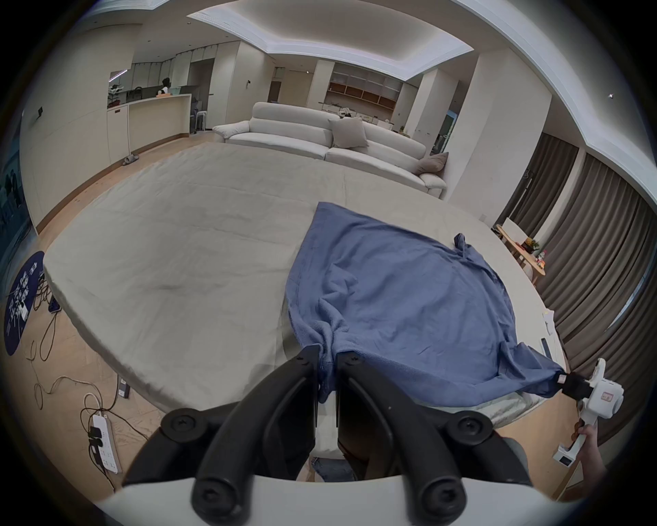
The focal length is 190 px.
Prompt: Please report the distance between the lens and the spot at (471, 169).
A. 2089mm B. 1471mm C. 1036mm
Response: B

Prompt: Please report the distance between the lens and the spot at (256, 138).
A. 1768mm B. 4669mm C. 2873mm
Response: A

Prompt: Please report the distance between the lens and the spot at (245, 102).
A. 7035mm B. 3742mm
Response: B

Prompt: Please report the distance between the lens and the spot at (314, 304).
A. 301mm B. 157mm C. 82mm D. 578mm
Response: A

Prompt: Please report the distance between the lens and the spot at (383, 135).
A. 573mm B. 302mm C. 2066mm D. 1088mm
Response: C

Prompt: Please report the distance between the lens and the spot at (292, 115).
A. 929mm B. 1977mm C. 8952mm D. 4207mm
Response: B

